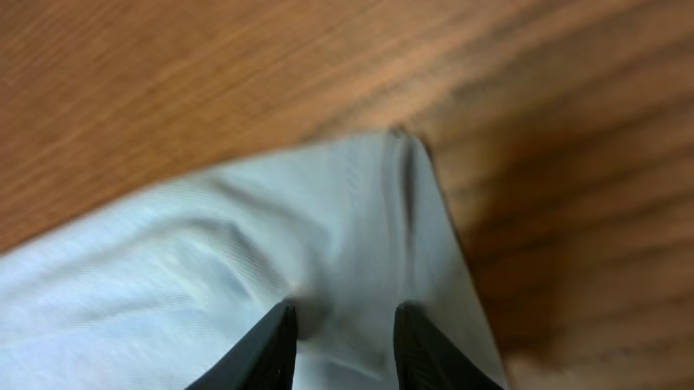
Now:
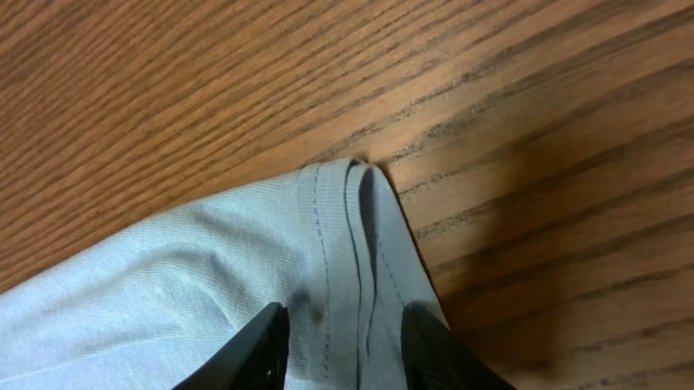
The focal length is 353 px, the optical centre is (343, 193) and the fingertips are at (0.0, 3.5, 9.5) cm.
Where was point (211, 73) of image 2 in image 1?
[219, 23]
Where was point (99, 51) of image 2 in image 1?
out of view
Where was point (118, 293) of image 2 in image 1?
[127, 260]
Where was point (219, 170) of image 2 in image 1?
[229, 129]
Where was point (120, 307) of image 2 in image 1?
[129, 275]
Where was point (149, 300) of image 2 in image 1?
[160, 269]
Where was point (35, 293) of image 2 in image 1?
[35, 258]
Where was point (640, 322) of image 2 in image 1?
[637, 297]
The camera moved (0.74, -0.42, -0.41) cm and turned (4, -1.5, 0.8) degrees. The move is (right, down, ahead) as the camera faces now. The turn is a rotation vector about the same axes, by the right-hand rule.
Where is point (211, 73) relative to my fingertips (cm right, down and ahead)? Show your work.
Match in image 1: (219, 23)
Lens distortion: small
With the camera's turn undone = (219, 23) rotated by (-4, 1.5, -0.8) degrees = (231, 55)
Disparity in x = 231 - 211 = 20 px
Pixels from centre = 231 - 343 = -112 px
Depth = (focal length * move right - pixels from centre * move ahead) / disparity = (353 * 0.74 - (-112) * (-0.41)) / 20 = (261.22 - 45.92) / 20 = 215.3 / 20 = 10.8 cm
Right of the camera = (x - centre x) * depth / focal length = (211 - 343) * 10.8 / 353 = -4.0 cm
Down from the camera = (y - centre y) * depth / focal length = (73 - 193) * 10.8 / 353 = -3.7 cm
From the fingertips = (right, down, depth) - fingertips = (-4.0, -3.7, 10.8) - (0.0, 3.5, 9.5) = (-4.0, -7.2, 1.3) cm
Between the fingers? no
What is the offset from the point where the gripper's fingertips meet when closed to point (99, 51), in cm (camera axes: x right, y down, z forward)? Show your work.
Match in image 1: out of view, so can't triangulate
Depth ~ 12.9 cm
Right of the camera ~ -9.1 cm
Down from the camera ~ -5.3 cm
From the fingertips = (right, down, depth) - fingertips = (-9.1, -5.3, 12.9) - (0.0, 3.5, 9.5) = (-9.1, -8.8, 3.4) cm
Between the fingers? no
